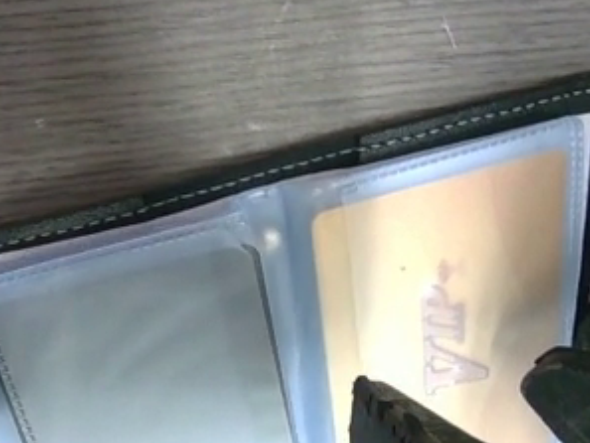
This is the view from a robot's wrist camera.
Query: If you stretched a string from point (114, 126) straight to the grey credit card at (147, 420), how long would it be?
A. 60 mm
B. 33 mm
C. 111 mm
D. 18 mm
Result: A. 60 mm
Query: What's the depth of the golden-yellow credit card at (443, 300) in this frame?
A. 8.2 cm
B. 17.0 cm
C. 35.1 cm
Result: B. 17.0 cm
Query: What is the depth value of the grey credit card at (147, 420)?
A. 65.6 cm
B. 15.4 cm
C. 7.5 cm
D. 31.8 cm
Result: B. 15.4 cm
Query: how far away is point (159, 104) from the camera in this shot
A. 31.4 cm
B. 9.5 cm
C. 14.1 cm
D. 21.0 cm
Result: C. 14.1 cm
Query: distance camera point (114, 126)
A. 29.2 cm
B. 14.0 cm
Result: B. 14.0 cm
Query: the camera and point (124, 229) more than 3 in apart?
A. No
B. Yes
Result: B. Yes
